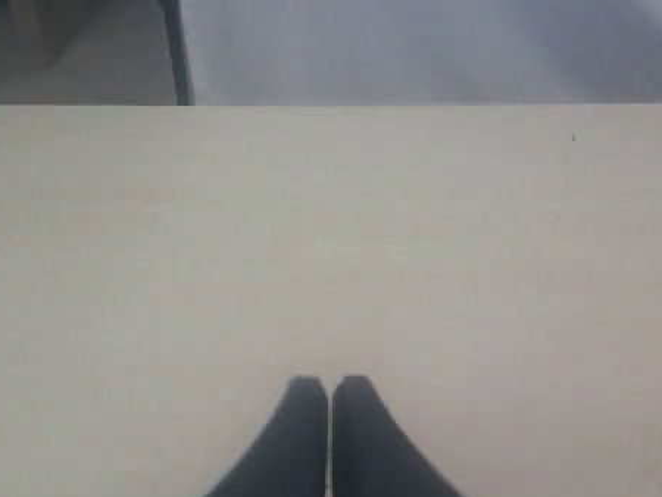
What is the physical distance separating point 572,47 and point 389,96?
24.6cm

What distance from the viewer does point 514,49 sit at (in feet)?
3.12

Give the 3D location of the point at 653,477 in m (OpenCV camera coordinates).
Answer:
(0.141, 0.100, 0.319)

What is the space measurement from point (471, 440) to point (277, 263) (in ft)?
0.57

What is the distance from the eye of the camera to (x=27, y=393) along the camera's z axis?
0.37 metres

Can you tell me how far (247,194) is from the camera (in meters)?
0.53

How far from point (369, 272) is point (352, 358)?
0.257ft

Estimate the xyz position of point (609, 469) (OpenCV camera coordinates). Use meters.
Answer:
(0.123, 0.098, 0.322)

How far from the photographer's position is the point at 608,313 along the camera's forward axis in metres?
0.41

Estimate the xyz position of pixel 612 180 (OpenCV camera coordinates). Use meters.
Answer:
(0.211, -0.051, 0.543)

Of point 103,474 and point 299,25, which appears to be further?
point 299,25

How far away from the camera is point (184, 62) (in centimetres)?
98.6

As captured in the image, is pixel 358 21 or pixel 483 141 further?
pixel 358 21

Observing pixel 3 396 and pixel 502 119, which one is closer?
pixel 3 396

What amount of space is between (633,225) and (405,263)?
0.16 m

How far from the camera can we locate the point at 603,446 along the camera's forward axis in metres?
0.33

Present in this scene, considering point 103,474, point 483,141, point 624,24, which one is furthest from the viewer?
point 624,24

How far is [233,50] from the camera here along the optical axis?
3.212 feet

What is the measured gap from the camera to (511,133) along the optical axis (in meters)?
0.61

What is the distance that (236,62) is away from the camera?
988mm

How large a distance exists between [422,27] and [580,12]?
19.6cm

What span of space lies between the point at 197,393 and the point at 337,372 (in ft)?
0.24

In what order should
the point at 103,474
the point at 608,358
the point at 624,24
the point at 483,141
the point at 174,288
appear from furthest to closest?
1. the point at 624,24
2. the point at 483,141
3. the point at 174,288
4. the point at 608,358
5. the point at 103,474
